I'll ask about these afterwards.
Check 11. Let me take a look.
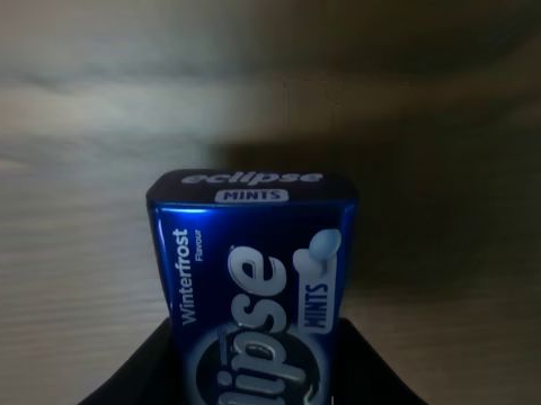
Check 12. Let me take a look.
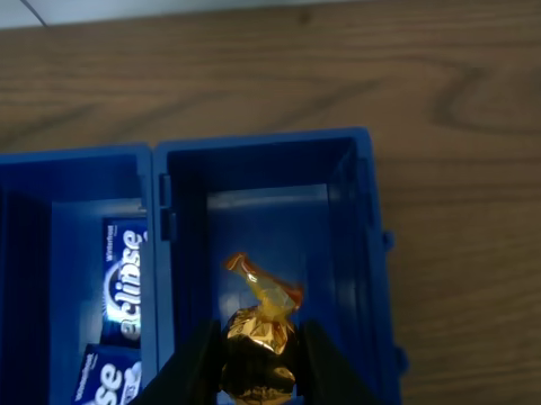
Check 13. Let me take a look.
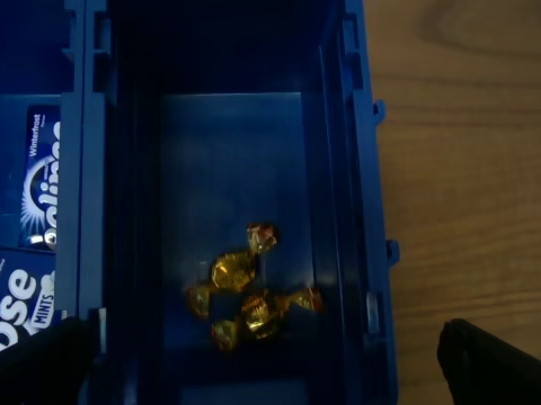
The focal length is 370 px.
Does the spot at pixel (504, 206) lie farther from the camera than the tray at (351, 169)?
yes

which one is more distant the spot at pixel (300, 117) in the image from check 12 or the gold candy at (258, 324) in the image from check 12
The spot at pixel (300, 117) in the image from check 12 lies farther out.

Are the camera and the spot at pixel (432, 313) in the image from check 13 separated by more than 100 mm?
yes

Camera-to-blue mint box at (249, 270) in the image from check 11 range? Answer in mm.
Close to 68 mm.

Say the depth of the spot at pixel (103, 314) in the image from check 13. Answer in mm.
It's about 112 mm away.

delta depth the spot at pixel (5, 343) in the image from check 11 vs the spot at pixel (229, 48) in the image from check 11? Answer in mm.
by 31 mm

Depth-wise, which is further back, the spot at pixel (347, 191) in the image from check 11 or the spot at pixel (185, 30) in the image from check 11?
It's the spot at pixel (185, 30) in the image from check 11.

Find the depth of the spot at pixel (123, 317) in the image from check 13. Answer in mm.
The camera is 130 mm from the spot at pixel (123, 317) in the image from check 13.

